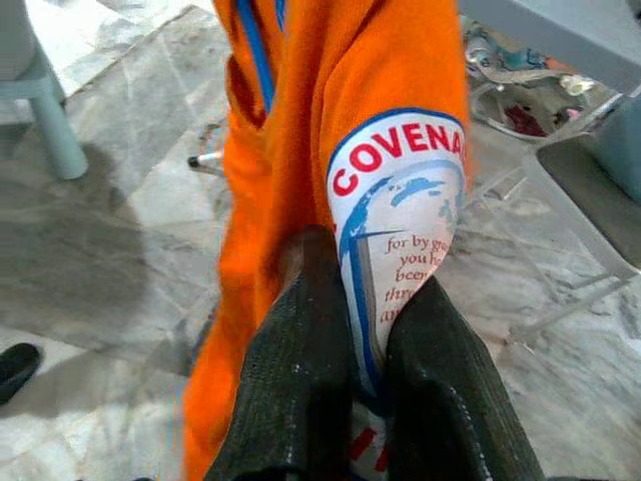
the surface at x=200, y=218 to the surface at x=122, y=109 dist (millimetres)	390
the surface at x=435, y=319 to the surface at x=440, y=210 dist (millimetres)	16
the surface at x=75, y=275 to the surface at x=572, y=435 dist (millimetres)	1288
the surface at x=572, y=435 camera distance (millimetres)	1075
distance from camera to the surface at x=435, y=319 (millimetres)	60
